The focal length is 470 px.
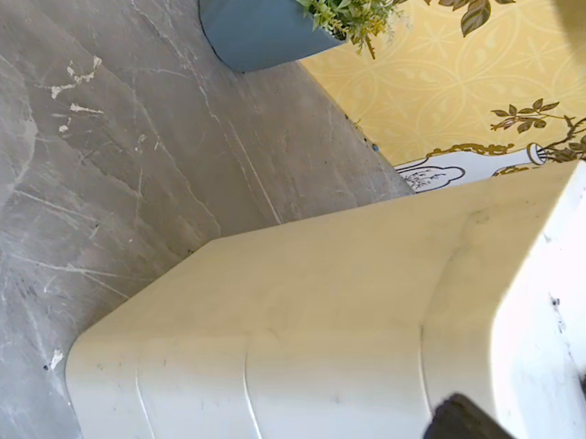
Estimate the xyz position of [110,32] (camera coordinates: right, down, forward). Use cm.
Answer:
(-15.6, -15.1, 36.3)

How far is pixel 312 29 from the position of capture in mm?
419

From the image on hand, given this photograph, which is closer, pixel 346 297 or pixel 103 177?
pixel 346 297

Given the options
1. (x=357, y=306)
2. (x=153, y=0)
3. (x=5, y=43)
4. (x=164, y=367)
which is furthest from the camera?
(x=153, y=0)

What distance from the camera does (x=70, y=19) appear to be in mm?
330

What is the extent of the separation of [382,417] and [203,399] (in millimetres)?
90

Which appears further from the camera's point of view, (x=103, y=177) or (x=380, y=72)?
(x=380, y=72)

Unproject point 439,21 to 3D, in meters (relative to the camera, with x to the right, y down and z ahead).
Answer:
(0.182, -0.241, 0.620)

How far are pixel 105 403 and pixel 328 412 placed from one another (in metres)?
0.149

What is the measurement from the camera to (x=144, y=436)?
26.7 cm

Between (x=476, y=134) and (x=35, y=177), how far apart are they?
0.706 metres

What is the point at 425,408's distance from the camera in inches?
7.15

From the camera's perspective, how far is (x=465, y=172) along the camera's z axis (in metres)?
0.907

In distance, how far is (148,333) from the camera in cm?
27.0

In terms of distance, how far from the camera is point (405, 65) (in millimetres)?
688

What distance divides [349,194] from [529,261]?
48.1cm

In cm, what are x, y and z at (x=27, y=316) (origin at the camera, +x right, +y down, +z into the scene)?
(-16.7, 5.8, 27.5)

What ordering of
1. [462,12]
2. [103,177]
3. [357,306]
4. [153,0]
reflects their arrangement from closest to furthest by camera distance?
[357,306]
[103,177]
[153,0]
[462,12]

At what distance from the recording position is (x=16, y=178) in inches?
10.95

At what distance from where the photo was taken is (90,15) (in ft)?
1.146

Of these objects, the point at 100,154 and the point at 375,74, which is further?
the point at 375,74

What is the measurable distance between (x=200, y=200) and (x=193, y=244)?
41 mm

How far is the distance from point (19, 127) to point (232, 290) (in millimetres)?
177
